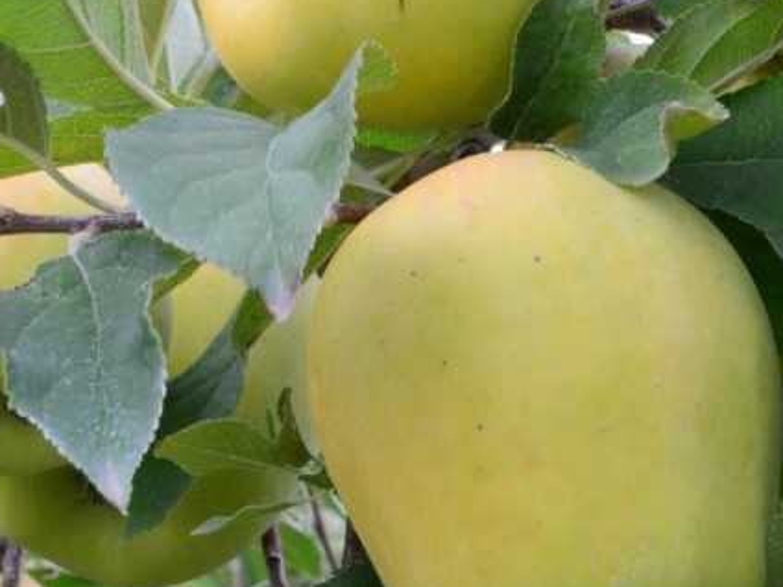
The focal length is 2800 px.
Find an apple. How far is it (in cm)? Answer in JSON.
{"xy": [553, 429], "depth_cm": 44.7}
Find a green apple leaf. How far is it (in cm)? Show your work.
Position in the image: (240, 185)
Endpoints: (119, 185), (342, 183)
Size in the image = sqrt((342 - 119)**2 + (185 - 183)**2) = 223 px
True size ~ 3.3 cm
Distance = focal length * true size / size in the image = 2800 * 3.3 / 223 = 41.4 cm
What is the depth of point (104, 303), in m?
0.448
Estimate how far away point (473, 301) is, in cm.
44.6
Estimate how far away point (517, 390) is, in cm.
44.6
